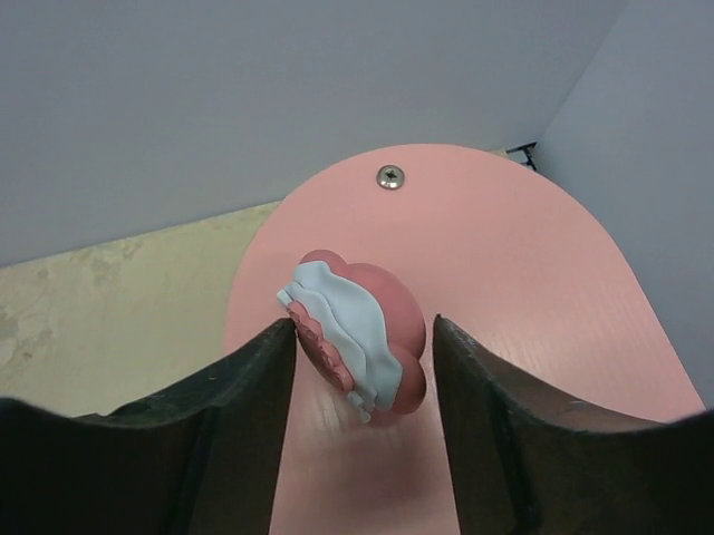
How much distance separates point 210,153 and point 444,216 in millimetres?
369

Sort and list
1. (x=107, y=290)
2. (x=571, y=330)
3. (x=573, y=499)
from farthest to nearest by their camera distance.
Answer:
(x=107, y=290), (x=571, y=330), (x=573, y=499)

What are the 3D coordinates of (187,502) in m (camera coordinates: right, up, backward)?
(-0.027, -0.034, -0.065)

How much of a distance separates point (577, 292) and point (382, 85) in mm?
360

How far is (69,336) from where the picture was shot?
1.725ft

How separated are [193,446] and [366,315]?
61 mm

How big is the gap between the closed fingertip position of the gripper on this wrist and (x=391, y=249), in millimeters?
54

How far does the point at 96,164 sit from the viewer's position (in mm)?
448

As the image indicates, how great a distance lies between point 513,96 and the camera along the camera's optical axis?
55.6 cm

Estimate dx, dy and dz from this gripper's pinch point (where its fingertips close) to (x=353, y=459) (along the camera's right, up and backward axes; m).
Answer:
(-0.003, -0.050, -0.011)

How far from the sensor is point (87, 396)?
502 mm

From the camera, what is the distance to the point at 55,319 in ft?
1.746

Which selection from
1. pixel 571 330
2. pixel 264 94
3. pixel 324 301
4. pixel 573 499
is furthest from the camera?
pixel 264 94

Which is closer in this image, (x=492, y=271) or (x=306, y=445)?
(x=306, y=445)

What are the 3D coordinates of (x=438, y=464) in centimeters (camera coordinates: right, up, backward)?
(2.7, -7.0, -16.1)

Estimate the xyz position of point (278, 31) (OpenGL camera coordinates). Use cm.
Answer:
(-7.5, 20.9, -37.5)

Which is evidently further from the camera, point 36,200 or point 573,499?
point 36,200

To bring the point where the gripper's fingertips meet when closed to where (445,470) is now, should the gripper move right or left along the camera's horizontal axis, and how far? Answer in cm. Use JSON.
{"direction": "right", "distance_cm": 3.1}

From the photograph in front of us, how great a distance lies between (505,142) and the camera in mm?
652

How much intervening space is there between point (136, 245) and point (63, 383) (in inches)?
7.34

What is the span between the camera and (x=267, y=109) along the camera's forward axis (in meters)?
0.451

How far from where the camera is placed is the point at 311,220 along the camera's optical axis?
19.7 centimetres

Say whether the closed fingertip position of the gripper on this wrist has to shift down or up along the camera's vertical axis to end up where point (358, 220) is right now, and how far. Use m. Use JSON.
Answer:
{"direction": "up", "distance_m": 0.042}

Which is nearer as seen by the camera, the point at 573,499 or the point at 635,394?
the point at 573,499

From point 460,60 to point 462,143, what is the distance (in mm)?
160

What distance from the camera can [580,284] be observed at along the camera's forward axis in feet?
0.620

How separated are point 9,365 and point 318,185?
522mm
